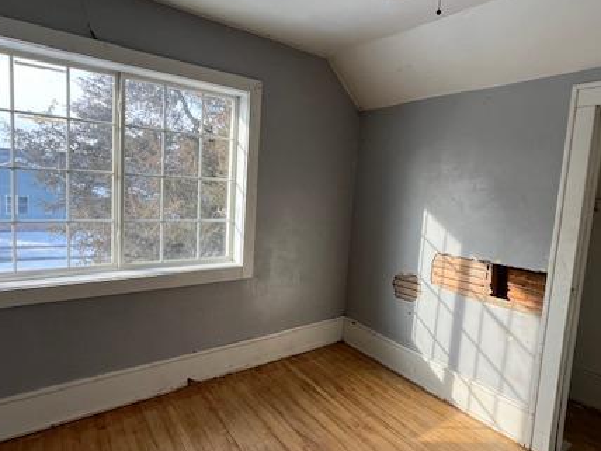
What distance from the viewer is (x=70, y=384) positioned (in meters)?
2.06

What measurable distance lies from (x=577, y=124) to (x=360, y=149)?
5.25ft

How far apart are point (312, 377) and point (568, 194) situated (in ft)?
6.63

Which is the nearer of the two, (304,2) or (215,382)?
(304,2)

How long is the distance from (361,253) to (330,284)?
39 centimetres

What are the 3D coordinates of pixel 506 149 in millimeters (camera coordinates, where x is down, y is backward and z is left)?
(-460, -2083, -1250)

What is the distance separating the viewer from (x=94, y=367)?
83.8 inches

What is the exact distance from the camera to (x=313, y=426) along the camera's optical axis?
2111mm

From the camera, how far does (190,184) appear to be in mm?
2442

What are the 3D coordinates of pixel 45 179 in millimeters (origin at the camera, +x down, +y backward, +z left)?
(-252, -1968, 1367)

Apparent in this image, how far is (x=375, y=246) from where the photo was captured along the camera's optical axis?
2980mm

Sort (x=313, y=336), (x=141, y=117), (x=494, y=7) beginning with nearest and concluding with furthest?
(x=494, y=7) → (x=141, y=117) → (x=313, y=336)

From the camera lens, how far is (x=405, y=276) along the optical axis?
8.98 ft

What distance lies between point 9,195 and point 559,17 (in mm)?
2875

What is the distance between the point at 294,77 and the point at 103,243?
68.1 inches

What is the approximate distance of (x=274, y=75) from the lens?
2552mm

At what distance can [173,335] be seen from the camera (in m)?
2.38

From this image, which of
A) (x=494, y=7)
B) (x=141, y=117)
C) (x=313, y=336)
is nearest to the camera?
(x=494, y=7)

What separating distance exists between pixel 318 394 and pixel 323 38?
2.44 meters

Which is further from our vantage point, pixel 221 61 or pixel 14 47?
pixel 221 61

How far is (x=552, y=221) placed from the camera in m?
1.89

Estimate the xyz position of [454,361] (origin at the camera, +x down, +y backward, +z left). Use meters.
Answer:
(0.92, -2.39, -1.05)

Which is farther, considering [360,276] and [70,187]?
[360,276]
